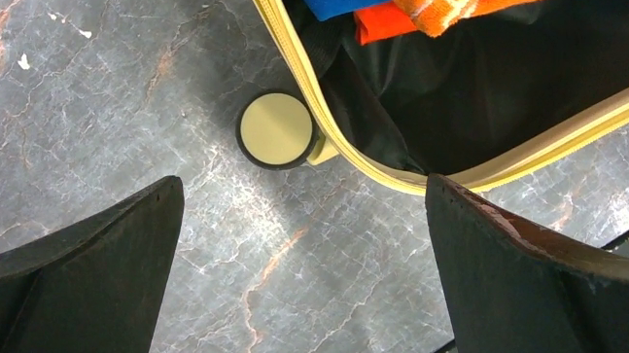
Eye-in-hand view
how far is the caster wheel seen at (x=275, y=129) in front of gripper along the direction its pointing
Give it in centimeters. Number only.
9.3

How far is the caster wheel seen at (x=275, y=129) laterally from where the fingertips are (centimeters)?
left 1.8

